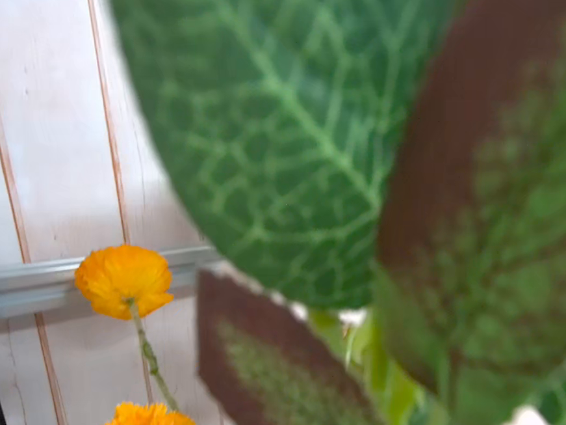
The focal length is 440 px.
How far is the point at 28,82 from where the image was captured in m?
0.398

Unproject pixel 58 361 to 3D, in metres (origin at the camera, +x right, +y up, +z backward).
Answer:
(-0.183, -0.120, -0.395)

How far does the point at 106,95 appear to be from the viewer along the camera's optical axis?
422 mm

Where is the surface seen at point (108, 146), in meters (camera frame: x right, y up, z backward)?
(-0.142, 0.047, -0.424)

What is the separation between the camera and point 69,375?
0.399 m

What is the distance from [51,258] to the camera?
0.409m

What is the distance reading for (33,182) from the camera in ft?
1.317

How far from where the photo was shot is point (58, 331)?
39.5 cm

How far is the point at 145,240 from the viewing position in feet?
1.438

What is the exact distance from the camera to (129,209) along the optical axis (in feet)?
1.421

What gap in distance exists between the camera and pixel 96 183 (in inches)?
16.57
